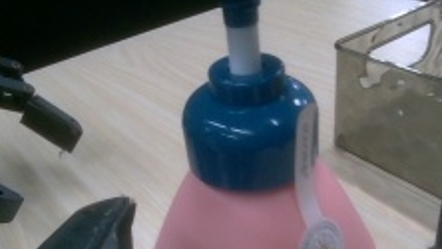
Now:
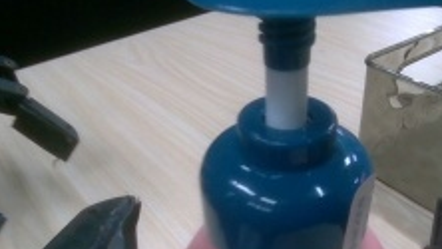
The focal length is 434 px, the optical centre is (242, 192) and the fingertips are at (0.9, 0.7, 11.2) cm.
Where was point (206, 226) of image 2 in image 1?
[190, 163]
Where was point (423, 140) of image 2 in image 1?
[394, 117]
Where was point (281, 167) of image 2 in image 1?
[245, 105]
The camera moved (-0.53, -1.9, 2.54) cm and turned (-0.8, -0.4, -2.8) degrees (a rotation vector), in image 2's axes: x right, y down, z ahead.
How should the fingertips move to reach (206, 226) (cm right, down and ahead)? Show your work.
Same point in image 1: (190, 163)
Lens distortion: small
Corrected for the turn = (190, 163) rotated by (0.8, 0.4, 2.8) degrees = (195, 155)
Disparity in y = 155 − 226 = -71 px
Pixels from centre = 155 − 192 = -37 px
Depth = (focal length × move down − pixels from centre × move ahead) / disparity = (434 × (-1.9) − (-37) × 2.54) / (-71) = (-824.6 − (-93.98)) / (-71) = -730.62 / (-71) = 10.3 cm
Right of the camera = (x − centre x) × depth / focal length = (206 − 242) × 10.3 / 434 = -0.9 cm
Down from the camera = (y − centre y) × depth / focal length = (226 − 192) × 10.3 / 434 = 0.8 cm
From the fingertips = (right, down, depth) − fingertips = (-0.9, 0.8, 10.3) − (0.9, 0.7, 11.2) = (-1.8, 0.1, -0.9) cm
Would closing now pinch that exact spot? yes
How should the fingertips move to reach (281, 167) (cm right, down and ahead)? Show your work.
Same point in image 1: (245, 105)
Lens distortion: small
Corrected for the turn = (245, 105) rotated by (0.8, 0.4, 2.8) degrees = (252, 99)
Disparity in y = 99 − 167 = -68 px
Pixels from centre = 99 − 192 = -93 px
Depth = (focal length × move down − pixels from centre × move ahead) / disparity = (434 × (-1.9) − (-93) × 2.54) / (-68) = (-824.6 − (-236.22)) / (-68) = -588.38 / (-68) = 8.7 cm
Right of the camera = (x − centre x) × depth / focal length = (281 − 242) × 8.7 / 434 = 0.8 cm
Down from the camera = (y − centre y) × depth / focal length = (167 − 192) × 8.7 / 434 = -0.5 cm
From the fingertips = (right, down, depth) − fingertips = (0.8, -0.5, 8.7) − (0.9, 0.7, 11.2) = (-0.1, -1.2, -2.5) cm
Would closing now pinch that exact spot? no
